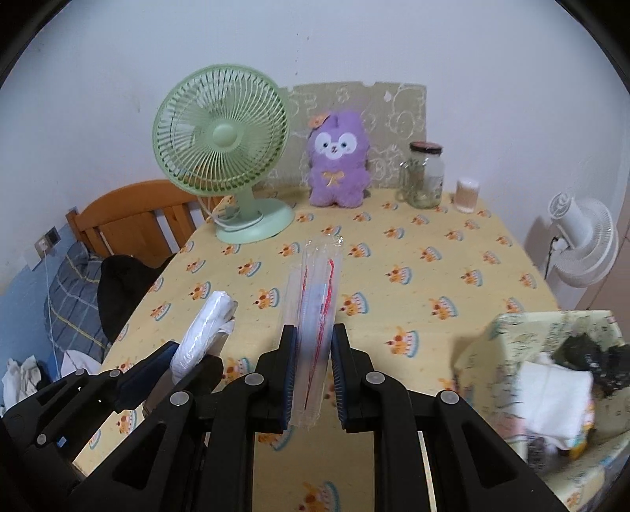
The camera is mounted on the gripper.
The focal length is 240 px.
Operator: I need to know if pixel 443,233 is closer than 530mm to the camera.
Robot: yes
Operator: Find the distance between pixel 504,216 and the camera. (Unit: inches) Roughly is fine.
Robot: 22
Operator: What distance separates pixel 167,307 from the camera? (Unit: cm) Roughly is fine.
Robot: 33
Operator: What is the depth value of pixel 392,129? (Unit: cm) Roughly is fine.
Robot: 49
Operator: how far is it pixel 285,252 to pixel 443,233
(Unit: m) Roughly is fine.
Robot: 0.30
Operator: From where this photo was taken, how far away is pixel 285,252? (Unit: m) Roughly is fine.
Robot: 0.41
